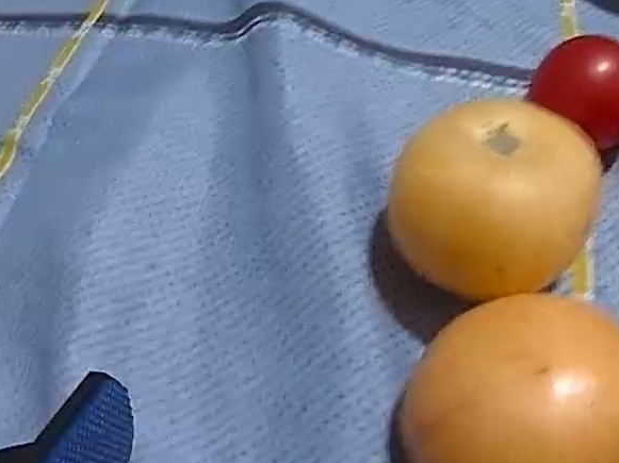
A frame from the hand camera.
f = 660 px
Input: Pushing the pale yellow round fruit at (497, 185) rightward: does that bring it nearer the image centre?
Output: no
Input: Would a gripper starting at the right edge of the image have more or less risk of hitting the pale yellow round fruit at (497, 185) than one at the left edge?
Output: more
